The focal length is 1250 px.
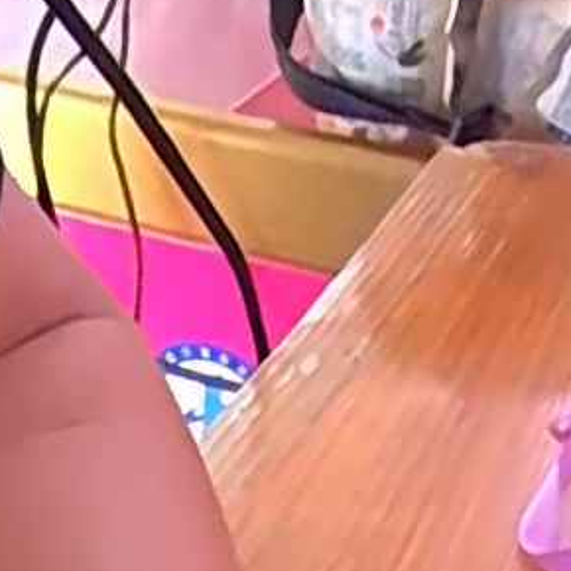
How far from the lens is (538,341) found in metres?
0.385

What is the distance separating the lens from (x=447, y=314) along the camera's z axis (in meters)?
0.417

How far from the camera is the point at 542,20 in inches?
23.15

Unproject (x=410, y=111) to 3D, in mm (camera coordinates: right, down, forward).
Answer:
(62, -86, 613)

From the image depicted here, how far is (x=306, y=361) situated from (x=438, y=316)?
5.4 cm

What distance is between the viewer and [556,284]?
41.9cm

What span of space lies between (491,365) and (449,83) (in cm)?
26.4

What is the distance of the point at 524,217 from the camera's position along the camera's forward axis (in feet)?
1.557

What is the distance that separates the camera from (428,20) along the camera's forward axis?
1.963 feet

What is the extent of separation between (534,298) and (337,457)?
108 millimetres

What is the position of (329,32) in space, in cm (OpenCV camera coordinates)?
(2.2, -12.8, 62.6)

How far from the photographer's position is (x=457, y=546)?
29.7 cm

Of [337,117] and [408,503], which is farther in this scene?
[337,117]

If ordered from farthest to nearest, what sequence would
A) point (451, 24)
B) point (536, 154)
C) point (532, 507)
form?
1. point (451, 24)
2. point (536, 154)
3. point (532, 507)

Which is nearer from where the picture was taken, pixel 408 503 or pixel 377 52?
pixel 408 503

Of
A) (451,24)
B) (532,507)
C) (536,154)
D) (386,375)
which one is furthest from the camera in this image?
(451,24)

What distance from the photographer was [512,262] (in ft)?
1.454

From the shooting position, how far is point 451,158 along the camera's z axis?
537mm

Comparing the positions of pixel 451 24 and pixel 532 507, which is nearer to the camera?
pixel 532 507

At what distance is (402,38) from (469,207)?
14.8cm

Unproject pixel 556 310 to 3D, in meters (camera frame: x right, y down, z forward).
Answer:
(0.089, 0.008, 0.406)

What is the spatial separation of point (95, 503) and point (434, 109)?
420 mm
